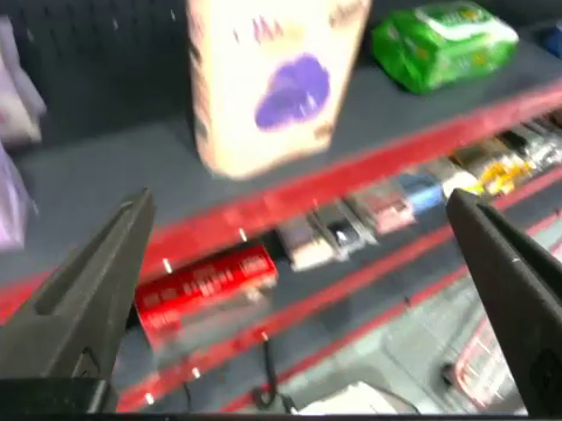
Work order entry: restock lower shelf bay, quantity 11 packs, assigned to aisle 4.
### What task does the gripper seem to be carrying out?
Picking or stocking items on shelves

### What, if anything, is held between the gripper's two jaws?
Nothing, the jaws are open

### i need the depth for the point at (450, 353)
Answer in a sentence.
The distance between the lens and the point at (450, 353) is 1234 mm.

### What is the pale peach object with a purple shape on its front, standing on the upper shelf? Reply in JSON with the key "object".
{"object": "package"}

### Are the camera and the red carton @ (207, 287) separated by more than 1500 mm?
nope

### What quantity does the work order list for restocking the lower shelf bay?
The work order lists a quantity of 11 packs.

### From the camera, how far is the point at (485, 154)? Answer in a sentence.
Seen from the camera, the point at (485, 154) lies at a depth of 1007 mm.

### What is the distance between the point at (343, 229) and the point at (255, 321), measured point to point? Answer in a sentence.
The point at (343, 229) and the point at (255, 321) sit about 258 mm from each other.

